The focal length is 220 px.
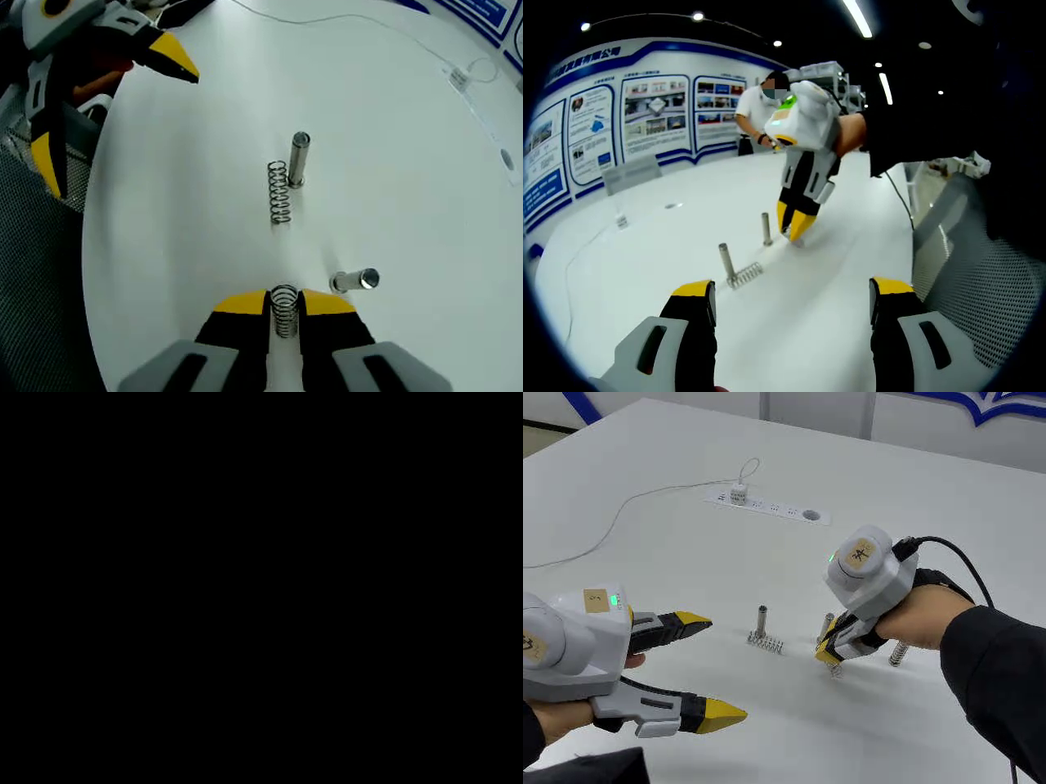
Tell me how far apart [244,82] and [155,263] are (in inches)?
8.79

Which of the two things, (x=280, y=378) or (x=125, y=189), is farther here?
(x=125, y=189)

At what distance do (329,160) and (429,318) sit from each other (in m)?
0.175

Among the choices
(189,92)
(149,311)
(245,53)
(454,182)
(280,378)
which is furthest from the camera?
(245,53)

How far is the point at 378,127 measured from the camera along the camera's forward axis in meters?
0.211

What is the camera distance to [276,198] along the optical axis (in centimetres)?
18.3

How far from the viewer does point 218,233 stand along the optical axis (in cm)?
17.4

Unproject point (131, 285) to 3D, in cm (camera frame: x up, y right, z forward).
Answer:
(-7.8, -11.4, 15.8)

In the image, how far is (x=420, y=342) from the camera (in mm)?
121

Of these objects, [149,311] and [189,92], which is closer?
[149,311]

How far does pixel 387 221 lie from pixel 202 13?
1.886 ft

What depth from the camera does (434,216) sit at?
6.54 inches

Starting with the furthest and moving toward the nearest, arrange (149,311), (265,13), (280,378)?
1. (265,13)
2. (149,311)
3. (280,378)

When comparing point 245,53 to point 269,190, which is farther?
point 245,53

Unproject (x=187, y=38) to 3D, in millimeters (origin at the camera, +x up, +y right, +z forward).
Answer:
(288, -147, 323)

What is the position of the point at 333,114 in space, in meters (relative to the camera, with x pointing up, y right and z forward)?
(0.088, 0.076, 0.220)

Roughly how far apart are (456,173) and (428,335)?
18.3 cm

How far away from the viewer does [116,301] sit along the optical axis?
15.1cm

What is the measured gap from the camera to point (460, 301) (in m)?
0.129

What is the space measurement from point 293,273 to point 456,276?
6.35 inches

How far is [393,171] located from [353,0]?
0.626m

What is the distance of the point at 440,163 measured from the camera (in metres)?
0.190

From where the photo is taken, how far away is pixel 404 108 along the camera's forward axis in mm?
224
